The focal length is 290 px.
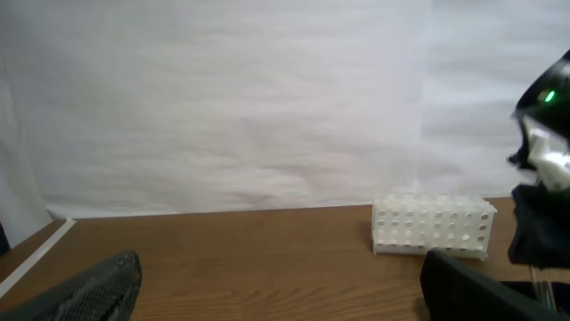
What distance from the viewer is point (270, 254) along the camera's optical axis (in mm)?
521

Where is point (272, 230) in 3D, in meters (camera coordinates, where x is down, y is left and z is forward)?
(0.144, 0.012, 0.603)

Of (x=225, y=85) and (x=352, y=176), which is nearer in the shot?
(x=225, y=85)

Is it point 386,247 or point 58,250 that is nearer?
point 386,247

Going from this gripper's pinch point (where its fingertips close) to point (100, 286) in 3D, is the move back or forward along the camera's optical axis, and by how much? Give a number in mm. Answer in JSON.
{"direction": "back", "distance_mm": 18}

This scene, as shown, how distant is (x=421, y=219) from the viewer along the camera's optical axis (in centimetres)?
48.4

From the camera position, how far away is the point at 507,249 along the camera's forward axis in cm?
49.5

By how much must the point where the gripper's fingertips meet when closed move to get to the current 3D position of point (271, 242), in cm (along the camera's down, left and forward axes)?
(12.2, 1.4, 46.3)

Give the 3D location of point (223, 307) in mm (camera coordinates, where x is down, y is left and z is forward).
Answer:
(209, 78, 412)

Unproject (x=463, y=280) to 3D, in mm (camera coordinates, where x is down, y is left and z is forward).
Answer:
(31, -49, 75)

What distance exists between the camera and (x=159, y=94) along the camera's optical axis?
0.624m

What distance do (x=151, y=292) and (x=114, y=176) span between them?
353 millimetres

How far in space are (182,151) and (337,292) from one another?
44.5cm

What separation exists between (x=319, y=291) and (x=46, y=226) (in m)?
0.654

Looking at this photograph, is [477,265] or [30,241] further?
[30,241]

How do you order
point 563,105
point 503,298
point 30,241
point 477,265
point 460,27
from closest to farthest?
point 503,298, point 563,105, point 477,265, point 460,27, point 30,241

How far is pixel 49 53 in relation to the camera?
1.991 feet

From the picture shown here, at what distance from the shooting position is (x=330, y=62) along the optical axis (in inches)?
23.38

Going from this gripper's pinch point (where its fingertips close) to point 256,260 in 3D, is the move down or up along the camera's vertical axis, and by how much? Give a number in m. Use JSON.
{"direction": "down", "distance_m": 0.139}

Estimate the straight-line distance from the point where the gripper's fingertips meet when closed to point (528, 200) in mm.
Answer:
313

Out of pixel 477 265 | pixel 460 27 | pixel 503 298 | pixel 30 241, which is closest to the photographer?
pixel 503 298

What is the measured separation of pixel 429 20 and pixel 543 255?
0.482 meters

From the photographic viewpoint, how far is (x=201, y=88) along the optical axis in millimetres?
617

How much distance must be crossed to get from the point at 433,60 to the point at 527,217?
413 millimetres

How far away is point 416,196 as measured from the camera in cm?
50.9

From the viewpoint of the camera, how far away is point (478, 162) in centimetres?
64.8

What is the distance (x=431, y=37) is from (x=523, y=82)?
0.219m
